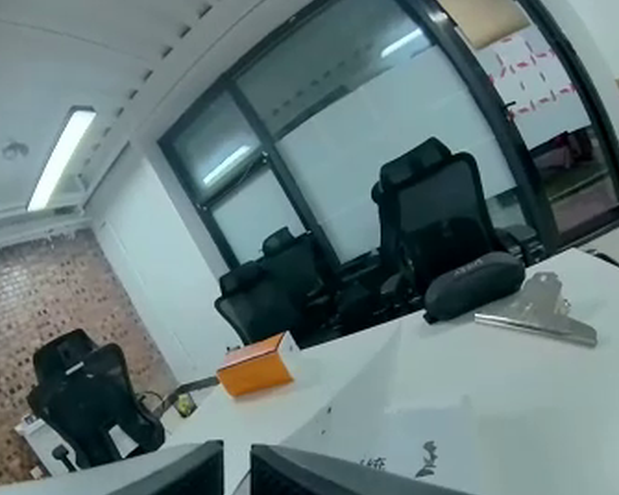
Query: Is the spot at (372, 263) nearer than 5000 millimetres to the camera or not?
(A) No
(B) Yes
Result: B
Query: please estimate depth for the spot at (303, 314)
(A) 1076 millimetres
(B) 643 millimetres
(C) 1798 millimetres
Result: C
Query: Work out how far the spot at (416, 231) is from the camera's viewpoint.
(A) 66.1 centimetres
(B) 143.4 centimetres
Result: B
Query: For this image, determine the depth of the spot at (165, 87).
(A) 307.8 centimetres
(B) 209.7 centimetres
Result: B
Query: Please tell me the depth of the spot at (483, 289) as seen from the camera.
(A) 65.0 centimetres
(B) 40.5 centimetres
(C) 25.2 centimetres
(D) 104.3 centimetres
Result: B
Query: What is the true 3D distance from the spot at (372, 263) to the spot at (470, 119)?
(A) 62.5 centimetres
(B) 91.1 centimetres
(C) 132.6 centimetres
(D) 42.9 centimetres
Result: C
